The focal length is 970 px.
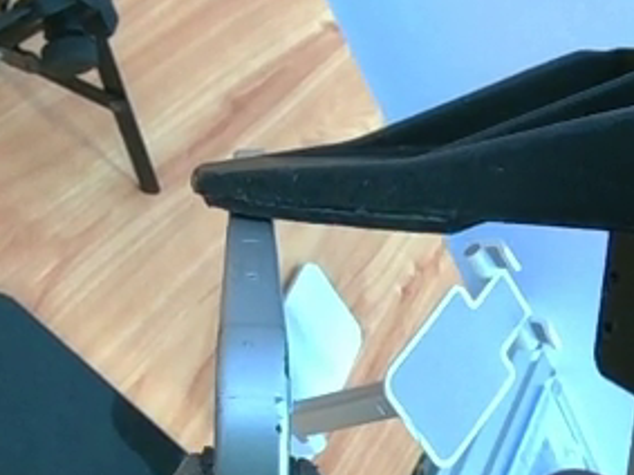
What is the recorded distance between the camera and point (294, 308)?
1.823 feet

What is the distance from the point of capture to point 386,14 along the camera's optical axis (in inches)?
29.23

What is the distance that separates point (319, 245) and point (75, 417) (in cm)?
23.3

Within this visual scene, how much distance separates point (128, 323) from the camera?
0.46m

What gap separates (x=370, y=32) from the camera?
75.1 centimetres

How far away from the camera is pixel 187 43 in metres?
0.55

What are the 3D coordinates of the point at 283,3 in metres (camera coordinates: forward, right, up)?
(0.637, -0.022, 0.146)

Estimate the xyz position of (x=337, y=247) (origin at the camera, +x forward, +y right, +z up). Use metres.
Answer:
(0.618, 0.012, -0.008)

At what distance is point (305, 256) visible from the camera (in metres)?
0.59

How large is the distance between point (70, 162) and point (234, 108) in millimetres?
137

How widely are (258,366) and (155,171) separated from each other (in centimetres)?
40.1

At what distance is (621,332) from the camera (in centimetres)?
18.1

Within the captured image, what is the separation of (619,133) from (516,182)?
0.01 metres

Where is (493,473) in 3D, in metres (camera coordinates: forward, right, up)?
(0.711, 0.131, -0.176)

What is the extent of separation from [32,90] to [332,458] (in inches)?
10.50

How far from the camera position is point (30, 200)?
43.0 centimetres

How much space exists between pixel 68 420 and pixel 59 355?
0.03 meters

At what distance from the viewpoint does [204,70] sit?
554mm
